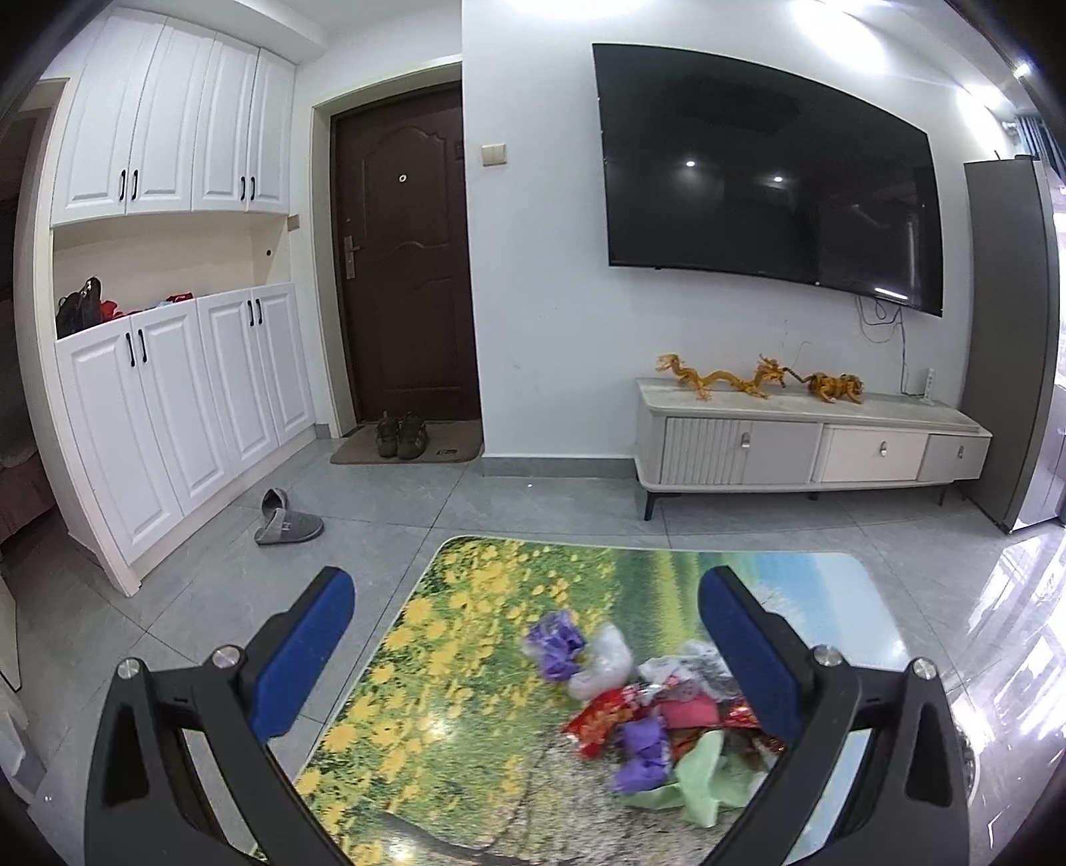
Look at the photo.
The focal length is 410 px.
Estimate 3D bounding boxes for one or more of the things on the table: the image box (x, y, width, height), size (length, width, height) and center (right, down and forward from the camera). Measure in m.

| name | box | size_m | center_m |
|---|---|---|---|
| purple plastic wrapper | [614, 716, 58, 78] | [0.056, 0.037, 0.035] | [0.082, 0.240, 0.222] |
| red snack wrapper | [561, 685, 82, 74] | [0.052, 0.038, 0.049] | [0.056, 0.221, 0.254] |

